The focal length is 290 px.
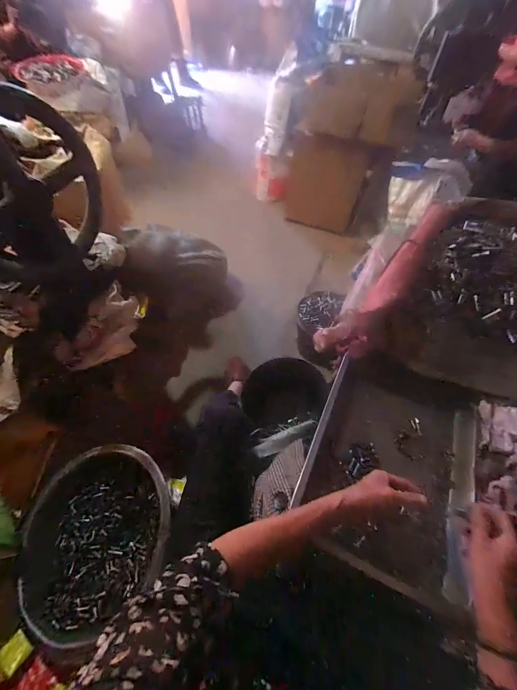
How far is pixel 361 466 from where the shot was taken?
53.0 cm

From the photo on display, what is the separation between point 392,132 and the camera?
129.4cm

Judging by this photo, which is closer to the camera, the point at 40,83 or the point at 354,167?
the point at 354,167

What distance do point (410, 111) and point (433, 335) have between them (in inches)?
44.78

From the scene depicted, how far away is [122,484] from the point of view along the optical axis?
2.668ft

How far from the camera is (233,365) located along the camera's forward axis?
1104 millimetres

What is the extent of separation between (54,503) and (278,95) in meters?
1.949

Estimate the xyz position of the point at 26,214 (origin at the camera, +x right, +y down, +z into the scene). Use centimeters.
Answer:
(-54.3, -30.5, 68.3)

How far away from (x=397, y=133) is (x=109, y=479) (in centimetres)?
172.8

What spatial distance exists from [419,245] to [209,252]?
812 millimetres

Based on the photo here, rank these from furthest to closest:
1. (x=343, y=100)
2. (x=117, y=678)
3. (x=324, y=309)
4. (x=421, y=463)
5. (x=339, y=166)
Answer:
(x=339, y=166) → (x=343, y=100) → (x=324, y=309) → (x=421, y=463) → (x=117, y=678)

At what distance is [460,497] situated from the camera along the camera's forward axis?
0.501 m

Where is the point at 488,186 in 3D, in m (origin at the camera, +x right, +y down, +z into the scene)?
(1.079, -0.744, 1.370)

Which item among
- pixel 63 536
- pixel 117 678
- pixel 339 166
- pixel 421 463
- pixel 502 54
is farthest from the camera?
pixel 502 54

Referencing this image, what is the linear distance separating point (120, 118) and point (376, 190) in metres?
1.745

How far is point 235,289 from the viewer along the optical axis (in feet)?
4.591

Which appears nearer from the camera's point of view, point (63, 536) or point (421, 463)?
point (421, 463)

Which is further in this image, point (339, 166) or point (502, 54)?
point (502, 54)

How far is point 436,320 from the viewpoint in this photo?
2.202 feet

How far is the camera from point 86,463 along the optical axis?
2.690ft

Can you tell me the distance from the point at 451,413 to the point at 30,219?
1032 mm

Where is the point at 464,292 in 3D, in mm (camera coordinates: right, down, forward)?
(456, -117, 647)

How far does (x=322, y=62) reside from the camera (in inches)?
53.04
